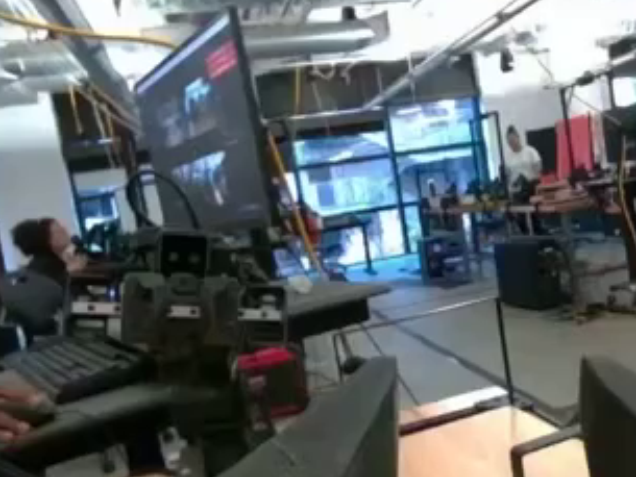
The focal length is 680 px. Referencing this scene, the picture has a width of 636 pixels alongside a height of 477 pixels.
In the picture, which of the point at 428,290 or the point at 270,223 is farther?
the point at 428,290

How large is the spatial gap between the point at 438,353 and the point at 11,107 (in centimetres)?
328.5

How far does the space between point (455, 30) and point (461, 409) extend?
193.14 inches

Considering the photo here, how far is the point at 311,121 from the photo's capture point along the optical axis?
5346 millimetres

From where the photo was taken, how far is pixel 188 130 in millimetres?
1403

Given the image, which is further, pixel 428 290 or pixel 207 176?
pixel 428 290

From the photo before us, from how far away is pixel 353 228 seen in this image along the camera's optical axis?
5315 millimetres

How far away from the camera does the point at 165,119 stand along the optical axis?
1.509 m

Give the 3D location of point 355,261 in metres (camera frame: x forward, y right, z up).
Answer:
(5.327, 0.314, -0.181)

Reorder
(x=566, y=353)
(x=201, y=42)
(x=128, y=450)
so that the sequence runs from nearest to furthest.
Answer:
(x=128, y=450)
(x=201, y=42)
(x=566, y=353)

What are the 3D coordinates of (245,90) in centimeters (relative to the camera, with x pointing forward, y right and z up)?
(113.9, -11.1, 23.9)

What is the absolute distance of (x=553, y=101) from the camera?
5.188 m

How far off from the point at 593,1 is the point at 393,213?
2309mm

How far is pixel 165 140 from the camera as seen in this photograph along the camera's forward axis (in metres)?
1.536

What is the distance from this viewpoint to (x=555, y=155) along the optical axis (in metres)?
4.926

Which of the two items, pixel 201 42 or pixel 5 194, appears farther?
pixel 5 194

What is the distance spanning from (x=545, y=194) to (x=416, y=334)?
139.3 centimetres

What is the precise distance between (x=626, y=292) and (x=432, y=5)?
259.3 cm

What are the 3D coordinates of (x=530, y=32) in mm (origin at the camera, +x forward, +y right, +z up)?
(5213, 1689, 1639)

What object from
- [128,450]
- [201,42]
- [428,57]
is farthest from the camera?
[428,57]

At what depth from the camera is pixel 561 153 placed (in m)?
4.768

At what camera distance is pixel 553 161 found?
4953 mm

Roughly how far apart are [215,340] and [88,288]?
0.120 meters
